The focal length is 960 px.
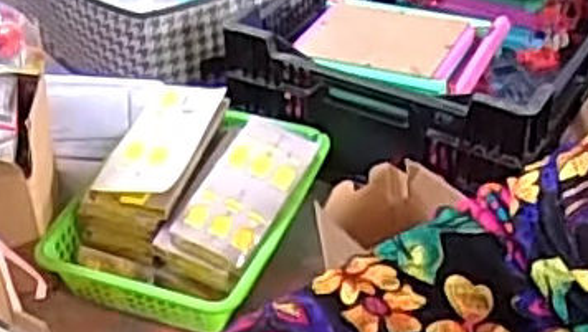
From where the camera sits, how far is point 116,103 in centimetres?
129.0

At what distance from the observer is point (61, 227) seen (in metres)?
1.07

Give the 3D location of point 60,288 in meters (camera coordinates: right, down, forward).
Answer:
(-0.261, 0.136, 1.071)

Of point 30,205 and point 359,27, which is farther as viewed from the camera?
point 359,27

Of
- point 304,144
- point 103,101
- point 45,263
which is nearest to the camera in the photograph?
point 45,263

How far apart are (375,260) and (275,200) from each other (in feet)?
2.37

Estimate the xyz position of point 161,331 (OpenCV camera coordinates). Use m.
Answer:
(-0.144, 0.179, 1.043)

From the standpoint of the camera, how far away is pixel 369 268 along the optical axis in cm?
34.8

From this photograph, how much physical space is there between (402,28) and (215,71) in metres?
0.26

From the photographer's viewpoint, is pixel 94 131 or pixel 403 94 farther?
pixel 94 131

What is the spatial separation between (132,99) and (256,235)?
13.80 inches

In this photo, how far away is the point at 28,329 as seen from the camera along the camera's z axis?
2.452ft

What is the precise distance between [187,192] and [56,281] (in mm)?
174

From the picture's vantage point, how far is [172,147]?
3.667 ft

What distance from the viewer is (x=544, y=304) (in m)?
0.34

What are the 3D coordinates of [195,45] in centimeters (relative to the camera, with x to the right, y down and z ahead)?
(-13.1, -16.1, 127.5)

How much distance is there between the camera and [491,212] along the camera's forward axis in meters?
0.37

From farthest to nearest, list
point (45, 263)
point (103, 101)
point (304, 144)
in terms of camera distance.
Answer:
point (103, 101)
point (304, 144)
point (45, 263)

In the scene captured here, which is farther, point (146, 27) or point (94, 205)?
point (146, 27)

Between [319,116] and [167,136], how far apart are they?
19.1 cm

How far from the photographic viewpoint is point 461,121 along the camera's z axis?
3.543 feet

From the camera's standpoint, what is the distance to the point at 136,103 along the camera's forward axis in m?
1.29

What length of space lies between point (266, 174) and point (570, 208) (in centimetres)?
76.8
